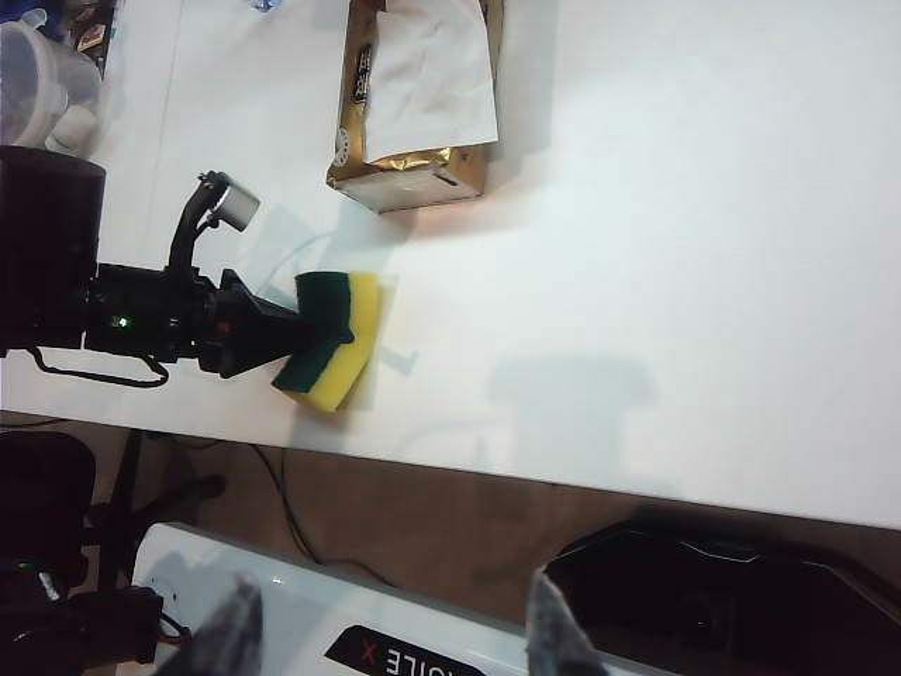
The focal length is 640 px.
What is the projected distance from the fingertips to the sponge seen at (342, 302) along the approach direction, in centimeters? 34 centimeters
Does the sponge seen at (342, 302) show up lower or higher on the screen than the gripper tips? Higher
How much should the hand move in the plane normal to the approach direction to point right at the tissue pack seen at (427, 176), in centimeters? 2 centimeters to the left; 4 centimeters down
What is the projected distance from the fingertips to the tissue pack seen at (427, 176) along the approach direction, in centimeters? 33 centimeters
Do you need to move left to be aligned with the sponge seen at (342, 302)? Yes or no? Yes
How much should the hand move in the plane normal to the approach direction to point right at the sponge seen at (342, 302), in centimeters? 8 centimeters to the left; 14 centimeters down
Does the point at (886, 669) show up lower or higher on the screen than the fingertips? Lower
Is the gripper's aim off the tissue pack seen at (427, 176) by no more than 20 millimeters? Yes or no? No
